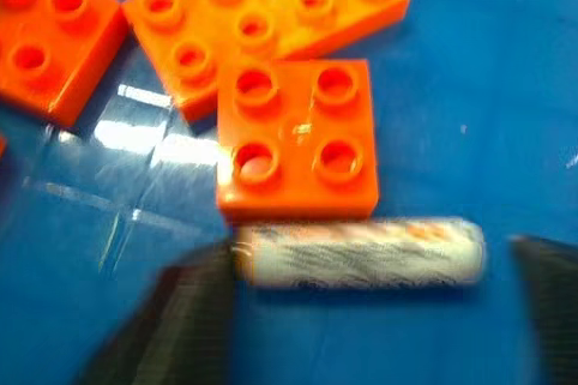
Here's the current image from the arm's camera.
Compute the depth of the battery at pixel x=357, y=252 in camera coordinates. Maybe 9.1 centimetres.
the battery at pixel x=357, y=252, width It measures about 1.3 centimetres.
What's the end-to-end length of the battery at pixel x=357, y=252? Roughly 4.9 centimetres at its longest.
